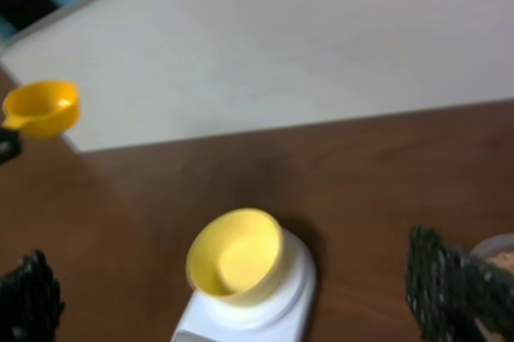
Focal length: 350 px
Euclidean distance to the pale yellow bowl seen at (234, 257) from fingertips	38 cm
tool tip to the white scale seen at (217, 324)	36 cm
axial distance tip to the bright yellow plastic scoop seen at (40, 106)	25 cm
the bright yellow plastic scoop seen at (40, 106) lateral position vs fingertips	left: 17 cm
